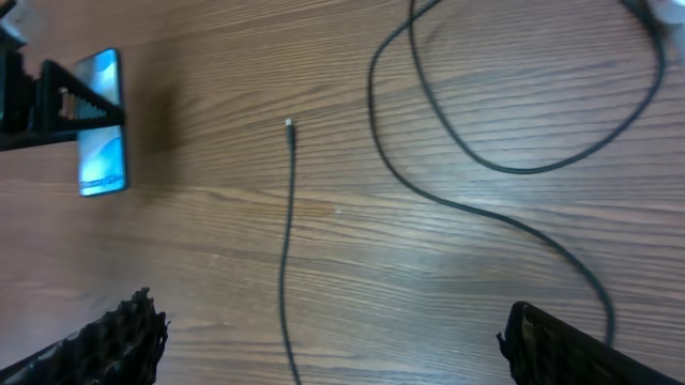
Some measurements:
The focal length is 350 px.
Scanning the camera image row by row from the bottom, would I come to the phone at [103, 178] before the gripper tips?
no

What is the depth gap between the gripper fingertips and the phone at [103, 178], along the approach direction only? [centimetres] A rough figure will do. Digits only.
27

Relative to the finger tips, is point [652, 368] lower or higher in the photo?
lower

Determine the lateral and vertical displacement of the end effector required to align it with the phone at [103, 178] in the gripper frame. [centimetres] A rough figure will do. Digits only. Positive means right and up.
-25, -7

